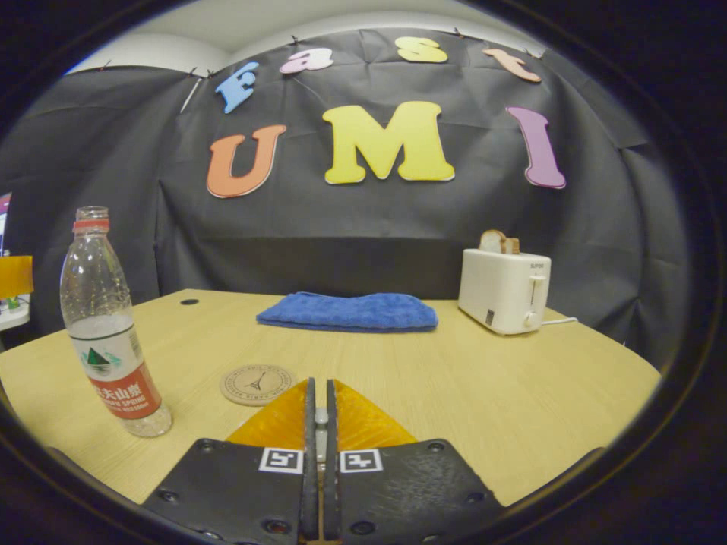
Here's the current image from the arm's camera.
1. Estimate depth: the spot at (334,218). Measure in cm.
Depth: 62.7 cm.
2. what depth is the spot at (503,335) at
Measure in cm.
Somewhere near 38.6 cm.
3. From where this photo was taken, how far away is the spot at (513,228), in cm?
About 54.0 cm.
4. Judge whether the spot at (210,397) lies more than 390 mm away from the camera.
Nope.
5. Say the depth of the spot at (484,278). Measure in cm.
Roughly 44.6 cm.
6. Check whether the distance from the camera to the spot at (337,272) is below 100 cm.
Yep.
